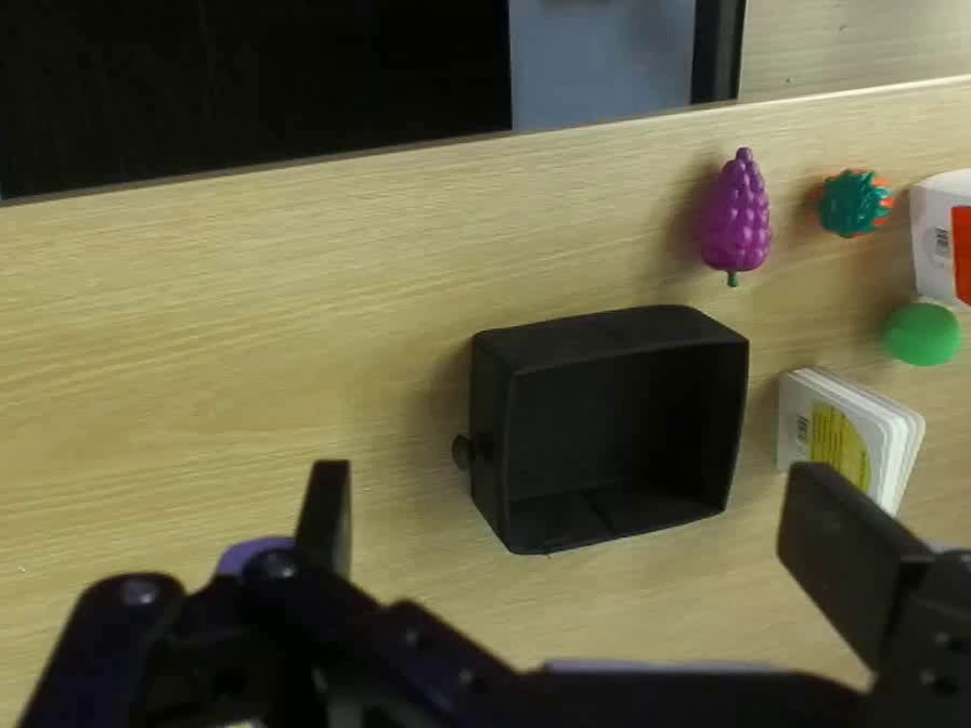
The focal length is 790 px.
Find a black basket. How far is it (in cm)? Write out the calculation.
Position in the image: (609, 339)
Edge pixels: (453, 453), (745, 403)
Apparent size = √((745 − 453)² + (453 − 403)²) = 296 px
Physical size ≈ 19.9 cm
Depth = focal length × physical size / apparent size = 790 × 19.9 / 296 = 53.1 cm
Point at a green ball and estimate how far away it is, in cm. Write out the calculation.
Position in the image: (921, 334)
Edge pixels: (921, 302), (921, 366)
Apparent size = 366 − 302 = 64 px
Physical size ≈ 4.8 cm
Depth = focal length × physical size / apparent size = 790 × 4.8 / 64 = 59.2 cm
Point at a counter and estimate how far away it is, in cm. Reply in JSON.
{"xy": [111, 358], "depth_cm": 47.3}
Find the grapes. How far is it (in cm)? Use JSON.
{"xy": [736, 223], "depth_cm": 50.2}
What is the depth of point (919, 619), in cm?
9.6
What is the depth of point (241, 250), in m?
0.468
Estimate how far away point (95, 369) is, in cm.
47.4
